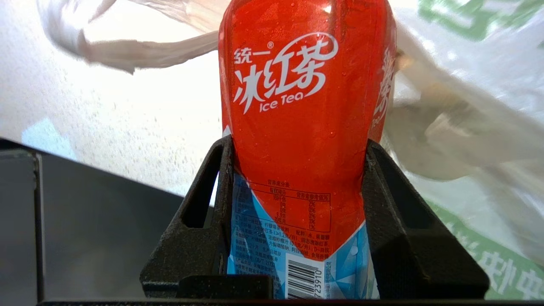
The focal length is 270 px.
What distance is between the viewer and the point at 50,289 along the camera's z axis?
65.6 cm

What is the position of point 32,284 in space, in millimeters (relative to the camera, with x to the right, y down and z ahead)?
(-542, 290, 622)

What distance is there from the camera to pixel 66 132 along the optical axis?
0.45 m

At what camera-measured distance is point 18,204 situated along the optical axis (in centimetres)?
57.0

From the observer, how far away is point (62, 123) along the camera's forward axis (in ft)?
1.49

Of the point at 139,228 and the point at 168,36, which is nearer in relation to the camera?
the point at 168,36

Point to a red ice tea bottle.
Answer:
(304, 127)

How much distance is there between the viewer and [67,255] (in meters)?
0.68

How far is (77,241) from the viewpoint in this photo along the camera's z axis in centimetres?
69.3

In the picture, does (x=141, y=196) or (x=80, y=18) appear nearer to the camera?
(x=80, y=18)

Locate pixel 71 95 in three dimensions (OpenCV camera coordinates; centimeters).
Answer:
(-32.3, -9.6, 43.9)

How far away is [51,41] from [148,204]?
1.838ft

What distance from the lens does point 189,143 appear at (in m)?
0.35

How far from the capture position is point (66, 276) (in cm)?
68.4

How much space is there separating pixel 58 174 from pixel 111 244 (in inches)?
10.54

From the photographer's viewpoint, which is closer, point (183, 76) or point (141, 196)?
point (183, 76)

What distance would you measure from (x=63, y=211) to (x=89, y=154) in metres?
0.34

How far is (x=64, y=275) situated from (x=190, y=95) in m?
0.65
